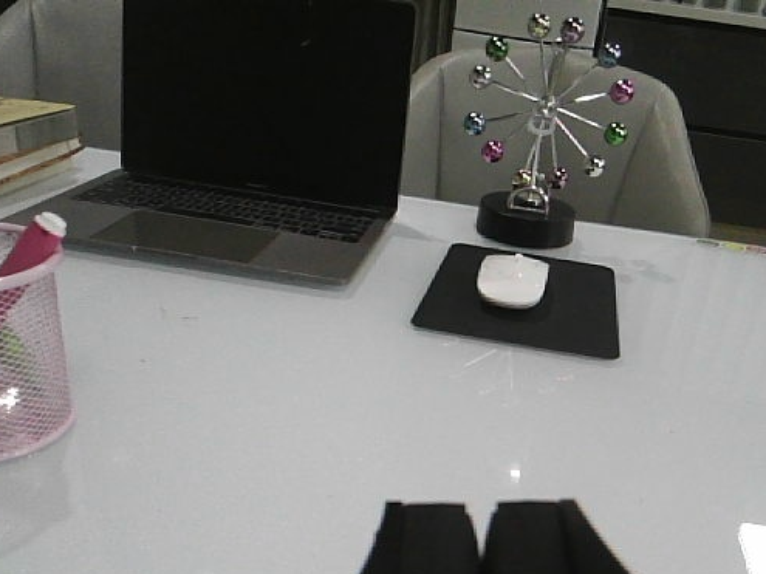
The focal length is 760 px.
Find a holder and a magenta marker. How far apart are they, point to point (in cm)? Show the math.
Holder: pixel (17, 362), depth ≈ 37.8 cm
Magenta marker: pixel (23, 252), depth ≈ 37.8 cm
Gap in the image plane ≈ 5.4 cm
Depth gap = 37.8 − 37.8 = 0.0 cm
Distance = √(gap in the image plane² + depth gap²) = √(5.4² + 0.0²) = 5.4 cm
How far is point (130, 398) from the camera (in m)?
0.46
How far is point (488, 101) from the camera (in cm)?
105.1
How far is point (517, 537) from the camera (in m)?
0.11
